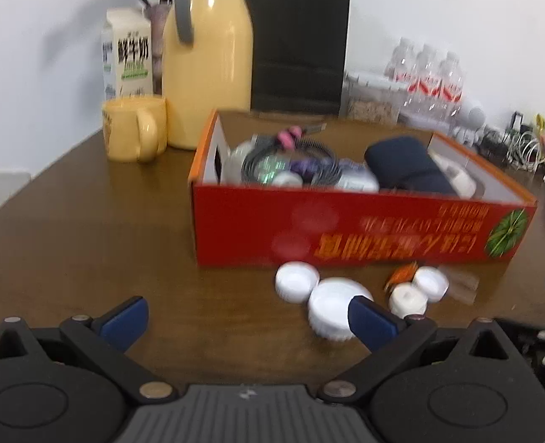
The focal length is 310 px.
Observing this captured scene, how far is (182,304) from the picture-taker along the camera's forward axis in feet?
0.646

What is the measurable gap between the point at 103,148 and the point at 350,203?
0.406 metres

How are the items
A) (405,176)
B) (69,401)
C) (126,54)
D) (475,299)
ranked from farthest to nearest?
(126,54), (405,176), (475,299), (69,401)

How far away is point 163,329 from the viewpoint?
0.581 feet

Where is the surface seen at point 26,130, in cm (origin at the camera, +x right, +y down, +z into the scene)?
(-67.2, -25.4, 64.1)

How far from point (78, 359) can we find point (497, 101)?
0.949m

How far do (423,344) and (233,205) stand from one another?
0.144 m

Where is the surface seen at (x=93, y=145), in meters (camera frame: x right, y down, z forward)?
(-0.295, -0.128, 0.449)

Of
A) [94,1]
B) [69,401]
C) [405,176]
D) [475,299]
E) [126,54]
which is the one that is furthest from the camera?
[94,1]

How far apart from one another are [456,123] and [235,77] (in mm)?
555

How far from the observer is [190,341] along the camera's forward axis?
173 millimetres

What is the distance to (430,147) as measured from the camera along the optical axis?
42.4 cm

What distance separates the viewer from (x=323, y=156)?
28.9cm

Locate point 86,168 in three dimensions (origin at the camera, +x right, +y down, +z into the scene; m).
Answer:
(-0.251, -0.072, 0.369)

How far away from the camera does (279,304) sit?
20.6cm

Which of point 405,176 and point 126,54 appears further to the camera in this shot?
point 126,54

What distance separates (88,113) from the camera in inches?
25.26

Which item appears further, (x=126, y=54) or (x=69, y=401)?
(x=126, y=54)

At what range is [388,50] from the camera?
594 millimetres

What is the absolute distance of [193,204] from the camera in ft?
0.640

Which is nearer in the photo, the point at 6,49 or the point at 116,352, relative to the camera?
the point at 116,352

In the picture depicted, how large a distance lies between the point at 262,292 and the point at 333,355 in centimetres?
6.7

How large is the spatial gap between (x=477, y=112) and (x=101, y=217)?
0.779 metres
